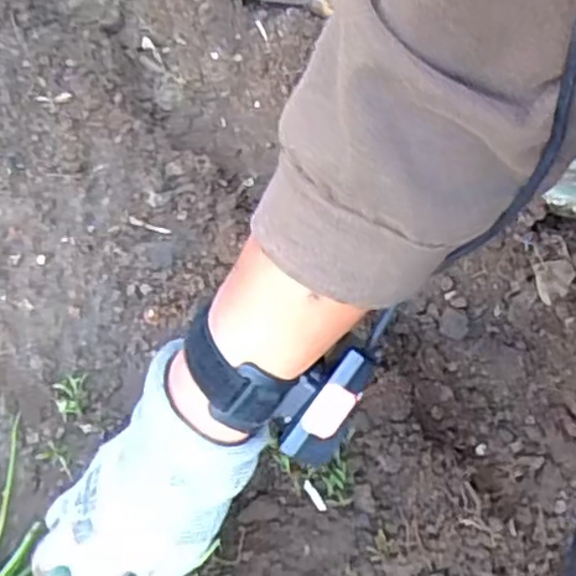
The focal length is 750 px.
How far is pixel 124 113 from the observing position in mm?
705

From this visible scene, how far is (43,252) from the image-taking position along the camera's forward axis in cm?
65.4

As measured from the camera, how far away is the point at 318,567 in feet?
1.775

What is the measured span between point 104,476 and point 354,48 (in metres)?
0.265

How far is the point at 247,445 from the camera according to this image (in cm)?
39.2

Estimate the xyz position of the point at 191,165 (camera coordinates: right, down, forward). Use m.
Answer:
(-0.088, -0.112, 0.678)

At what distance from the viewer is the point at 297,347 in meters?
0.371

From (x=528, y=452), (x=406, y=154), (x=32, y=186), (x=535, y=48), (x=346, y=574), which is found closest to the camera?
(x=535, y=48)

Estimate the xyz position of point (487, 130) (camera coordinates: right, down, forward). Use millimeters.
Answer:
(76, -60, 281)

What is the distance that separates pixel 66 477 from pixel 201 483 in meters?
0.217

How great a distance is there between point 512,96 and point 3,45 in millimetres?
618

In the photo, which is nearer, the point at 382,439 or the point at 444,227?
the point at 444,227

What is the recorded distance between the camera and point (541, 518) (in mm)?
575

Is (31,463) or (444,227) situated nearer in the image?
(444,227)

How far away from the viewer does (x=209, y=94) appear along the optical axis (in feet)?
2.381

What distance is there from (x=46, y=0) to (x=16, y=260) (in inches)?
12.18

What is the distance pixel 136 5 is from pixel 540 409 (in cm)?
54.7

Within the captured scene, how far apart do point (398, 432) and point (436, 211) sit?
0.272 meters

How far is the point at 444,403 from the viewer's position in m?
0.604

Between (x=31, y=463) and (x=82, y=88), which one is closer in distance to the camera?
(x=31, y=463)

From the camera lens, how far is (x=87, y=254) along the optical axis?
0.645 meters

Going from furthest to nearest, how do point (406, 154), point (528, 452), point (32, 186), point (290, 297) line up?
point (32, 186) > point (528, 452) > point (290, 297) > point (406, 154)

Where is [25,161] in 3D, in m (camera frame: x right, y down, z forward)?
(-0.246, -0.119, 0.700)
